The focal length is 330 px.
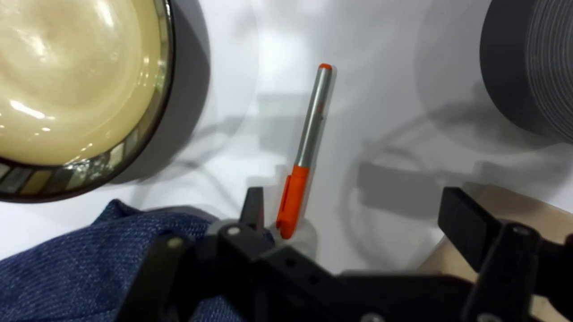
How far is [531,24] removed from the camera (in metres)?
0.193

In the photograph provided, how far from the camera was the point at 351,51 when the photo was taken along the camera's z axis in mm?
236

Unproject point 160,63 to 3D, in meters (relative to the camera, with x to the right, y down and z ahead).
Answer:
(-0.077, -0.059, 0.197)

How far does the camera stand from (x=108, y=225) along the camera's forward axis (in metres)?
0.241

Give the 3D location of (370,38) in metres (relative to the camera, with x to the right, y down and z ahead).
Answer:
(0.058, -0.088, 0.234)

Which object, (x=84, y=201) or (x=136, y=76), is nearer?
(x=136, y=76)

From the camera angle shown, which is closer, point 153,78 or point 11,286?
point 153,78

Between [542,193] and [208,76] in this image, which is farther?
[542,193]

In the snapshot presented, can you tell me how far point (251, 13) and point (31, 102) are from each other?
0.166m

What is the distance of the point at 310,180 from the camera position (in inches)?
10.45

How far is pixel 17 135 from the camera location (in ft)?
0.745

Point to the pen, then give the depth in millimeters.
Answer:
(311, 129), 245 millimeters

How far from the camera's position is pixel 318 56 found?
0.237 metres

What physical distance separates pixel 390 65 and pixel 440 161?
0.087 metres

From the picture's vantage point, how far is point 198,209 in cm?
27.1

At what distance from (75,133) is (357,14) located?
21.5 cm

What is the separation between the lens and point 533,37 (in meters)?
0.193

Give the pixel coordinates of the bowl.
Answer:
[72, 84]

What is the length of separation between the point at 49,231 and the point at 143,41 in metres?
0.182
